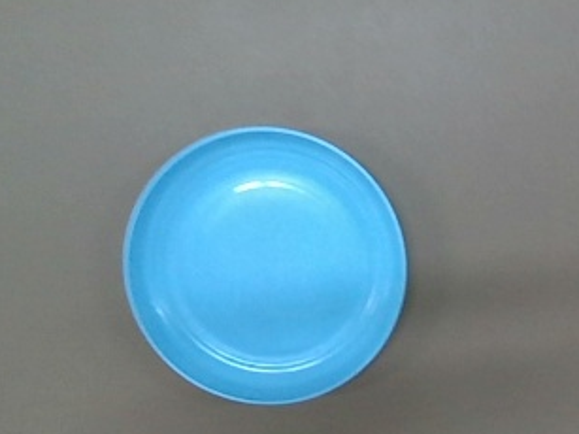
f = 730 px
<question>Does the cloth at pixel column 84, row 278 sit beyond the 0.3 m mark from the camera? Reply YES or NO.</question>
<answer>No cloth in view, so I can't say.</answer>
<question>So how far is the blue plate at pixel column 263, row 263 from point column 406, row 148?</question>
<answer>~0.133 m</answer>
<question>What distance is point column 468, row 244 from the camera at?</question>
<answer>~0.526 m</answer>
